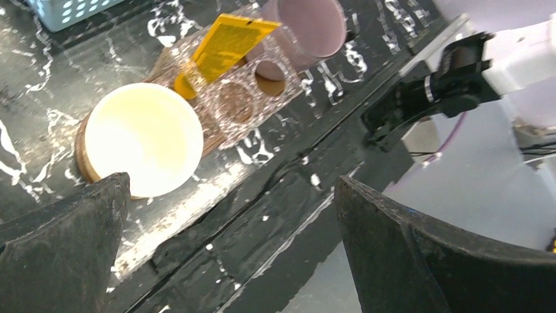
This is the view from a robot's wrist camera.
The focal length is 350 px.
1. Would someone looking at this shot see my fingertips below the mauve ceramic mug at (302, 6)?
yep
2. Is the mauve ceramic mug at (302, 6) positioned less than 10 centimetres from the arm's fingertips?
nope
